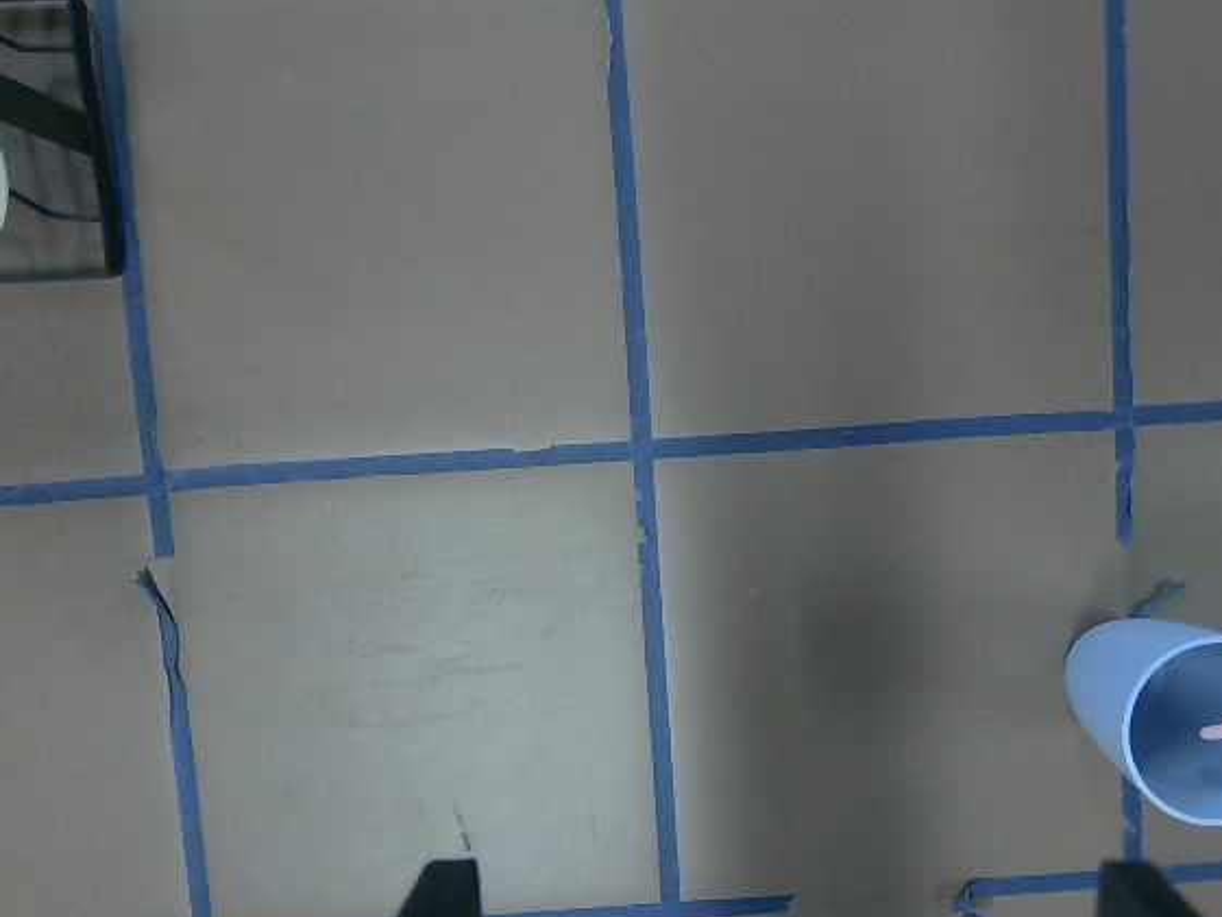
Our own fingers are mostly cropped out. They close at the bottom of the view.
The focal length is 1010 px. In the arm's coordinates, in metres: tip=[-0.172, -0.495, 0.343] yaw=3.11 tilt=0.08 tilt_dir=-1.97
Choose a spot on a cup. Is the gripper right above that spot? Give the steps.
Cup: at (1188, 691)
Spot straight below the gripper: (714, 608)
Gap right in the picture ≈ 0.229 m
Gap up in the picture ≈ -0.044 m
Picture right, in the arm's axes = (cos(yaw), sin(yaw)) = (cos(3.11), sin(3.11)) = (-1.000, 0.032)
Picture up, in the arm's axes = (-sin(yaw), cos(yaw)) = (-0.032, -1.000)
Move = gap right × picture right + gap up × picture up = 0.229 × (-1.000, 0.032) + (-0.044) × (-0.032, -1.000) = (-0.228, 0.051) m
Target = tip + move = (-0.172, -0.495) + (-0.228, 0.051) = (-0.400, -0.444) m
Distance to move = √((-0.228)² + 0.051²) = 0.234 m
Lined up (within 0.02 m)? 0.234 ≥ 0.02, so no
